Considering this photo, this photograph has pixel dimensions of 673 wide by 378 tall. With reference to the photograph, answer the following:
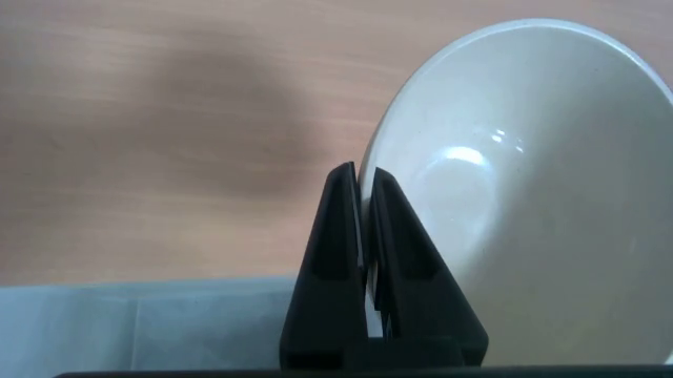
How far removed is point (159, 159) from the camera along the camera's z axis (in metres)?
0.266

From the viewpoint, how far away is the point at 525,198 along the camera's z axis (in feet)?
0.566

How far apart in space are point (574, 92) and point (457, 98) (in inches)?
2.02

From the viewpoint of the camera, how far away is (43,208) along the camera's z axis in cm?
22.9

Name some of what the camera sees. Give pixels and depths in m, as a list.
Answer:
- cream bowl [526,189]: 0.172 m

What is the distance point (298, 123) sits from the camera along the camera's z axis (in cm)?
32.0

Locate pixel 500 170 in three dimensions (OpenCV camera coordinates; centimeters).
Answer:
(8.3, -1.2, 17.2)

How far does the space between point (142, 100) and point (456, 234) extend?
0.862ft

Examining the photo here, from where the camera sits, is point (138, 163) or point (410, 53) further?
point (410, 53)

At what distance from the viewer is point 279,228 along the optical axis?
0.904 feet

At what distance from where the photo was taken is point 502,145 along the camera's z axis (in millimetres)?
168

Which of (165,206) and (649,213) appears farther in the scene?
(165,206)

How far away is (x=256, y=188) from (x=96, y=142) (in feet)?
0.402

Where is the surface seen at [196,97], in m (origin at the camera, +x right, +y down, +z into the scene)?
(-0.120, -0.084, 0.296)

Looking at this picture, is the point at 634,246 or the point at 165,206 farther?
the point at 165,206

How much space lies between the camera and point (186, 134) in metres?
0.280

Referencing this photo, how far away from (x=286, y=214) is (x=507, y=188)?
0.552 ft

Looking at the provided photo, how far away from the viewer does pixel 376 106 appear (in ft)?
1.177
